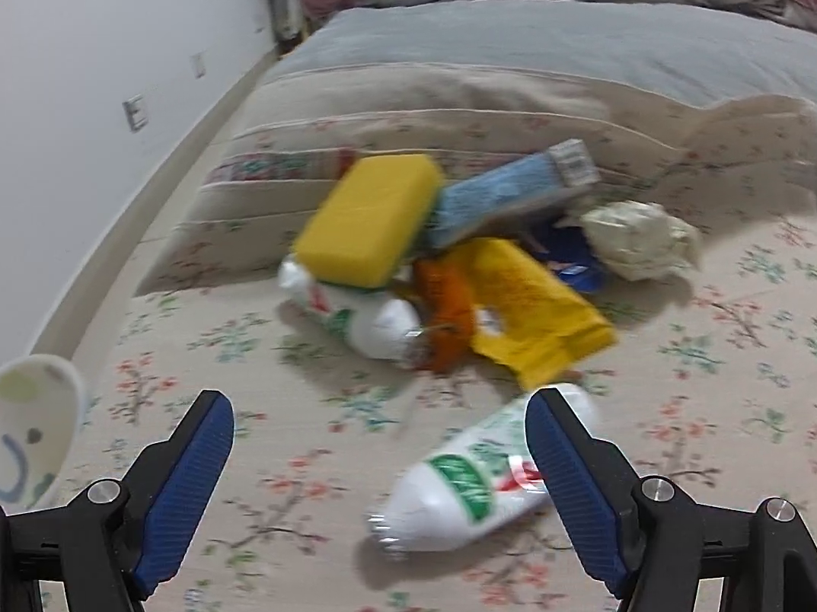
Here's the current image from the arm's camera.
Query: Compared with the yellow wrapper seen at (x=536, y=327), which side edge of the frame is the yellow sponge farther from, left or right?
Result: Right
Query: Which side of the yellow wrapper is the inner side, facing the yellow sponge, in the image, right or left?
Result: Left
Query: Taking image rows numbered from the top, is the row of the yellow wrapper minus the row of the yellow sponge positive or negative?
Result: Positive
